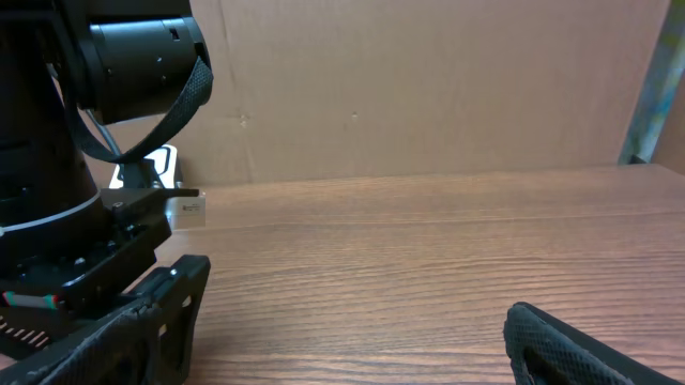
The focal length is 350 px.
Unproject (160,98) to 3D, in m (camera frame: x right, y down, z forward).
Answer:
(-0.094, -0.049, 0.182)

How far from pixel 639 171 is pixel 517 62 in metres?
0.294

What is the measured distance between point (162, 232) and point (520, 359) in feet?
0.605

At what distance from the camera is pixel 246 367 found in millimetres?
294

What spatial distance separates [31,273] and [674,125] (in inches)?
33.05

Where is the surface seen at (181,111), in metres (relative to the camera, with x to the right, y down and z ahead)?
(-0.084, -0.042, 0.184)

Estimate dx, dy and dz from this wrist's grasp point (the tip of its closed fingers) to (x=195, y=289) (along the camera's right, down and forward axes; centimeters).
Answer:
(-8.1, 2.1, 10.1)

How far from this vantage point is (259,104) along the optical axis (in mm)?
587

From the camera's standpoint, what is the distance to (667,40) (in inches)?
21.03

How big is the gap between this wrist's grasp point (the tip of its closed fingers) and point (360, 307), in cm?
26.8

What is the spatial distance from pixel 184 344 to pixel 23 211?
0.109 m

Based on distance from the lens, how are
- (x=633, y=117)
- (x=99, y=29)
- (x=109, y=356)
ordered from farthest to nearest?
(x=633, y=117), (x=99, y=29), (x=109, y=356)

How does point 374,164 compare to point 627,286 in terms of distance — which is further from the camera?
point 374,164

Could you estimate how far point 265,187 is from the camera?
625mm

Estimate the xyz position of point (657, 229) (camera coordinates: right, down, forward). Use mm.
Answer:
(406, 49, 438)

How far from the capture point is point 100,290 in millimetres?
158

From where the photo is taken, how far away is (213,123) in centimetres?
60.3

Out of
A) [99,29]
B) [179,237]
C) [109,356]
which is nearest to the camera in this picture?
[109,356]

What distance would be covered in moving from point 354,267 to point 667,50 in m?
0.601

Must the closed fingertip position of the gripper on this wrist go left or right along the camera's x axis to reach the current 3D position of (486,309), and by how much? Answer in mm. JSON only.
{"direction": "right", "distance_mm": 143}

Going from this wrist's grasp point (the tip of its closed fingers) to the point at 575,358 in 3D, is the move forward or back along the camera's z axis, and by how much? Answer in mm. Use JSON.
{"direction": "back", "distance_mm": 25}

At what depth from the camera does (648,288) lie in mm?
347

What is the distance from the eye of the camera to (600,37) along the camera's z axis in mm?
535

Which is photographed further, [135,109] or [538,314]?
[135,109]

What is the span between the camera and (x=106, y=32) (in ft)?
0.523

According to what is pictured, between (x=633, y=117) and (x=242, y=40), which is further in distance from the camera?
(x=633, y=117)

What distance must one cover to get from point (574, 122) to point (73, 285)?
703 millimetres
